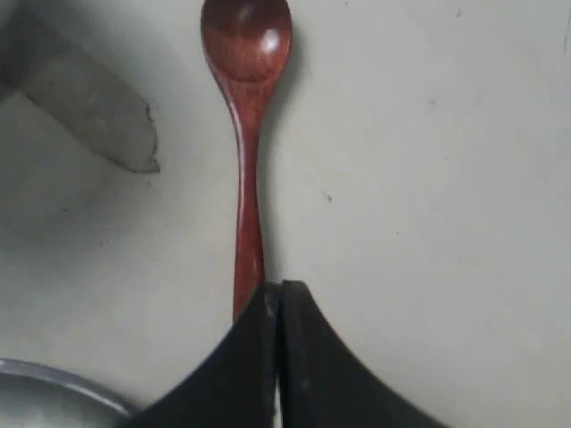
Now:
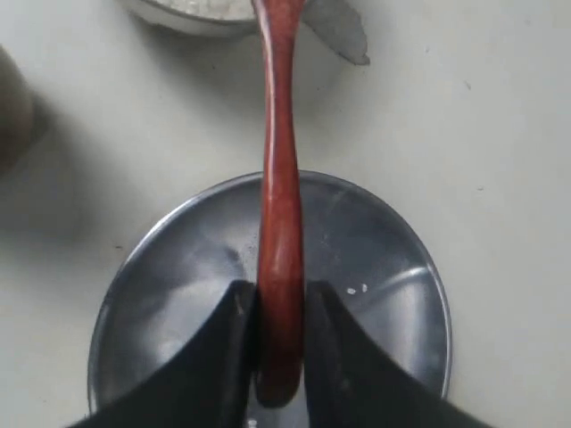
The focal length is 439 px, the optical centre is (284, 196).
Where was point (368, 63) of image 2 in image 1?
[156, 170]
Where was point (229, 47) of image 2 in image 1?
out of view
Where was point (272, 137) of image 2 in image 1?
moved
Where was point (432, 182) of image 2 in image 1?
hidden
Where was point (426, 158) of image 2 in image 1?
hidden
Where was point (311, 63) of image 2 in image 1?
[61, 174]
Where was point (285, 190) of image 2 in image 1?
moved
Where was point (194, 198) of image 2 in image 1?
out of view
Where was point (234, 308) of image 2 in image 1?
on the gripper
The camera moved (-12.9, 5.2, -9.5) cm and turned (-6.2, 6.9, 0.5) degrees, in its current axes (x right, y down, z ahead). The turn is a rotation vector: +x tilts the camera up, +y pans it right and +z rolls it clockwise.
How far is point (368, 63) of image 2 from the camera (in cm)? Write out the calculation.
Same point in image 1: (156, 170)
Lens distortion: small
Corrected for the turn = (156, 170) rotated by (6.2, -6.9, -0.5) degrees = (94, 121)
Parallax in x = 94 - 368 = -274 px
Pixels from centre = 94 - 284 = -190 px
Depth = (focal length * move right - pixels from centre * move ahead) / parallax = (439 * (-12.9) - (-190) * (-9.5)) / (-274) = (-5663.1 - 1805) / (-274) = -7468.1 / (-274) = 27.3 cm
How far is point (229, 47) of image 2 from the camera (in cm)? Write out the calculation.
Same point in image 1: out of view, so can't triangulate
Depth ≈ 24.7 cm
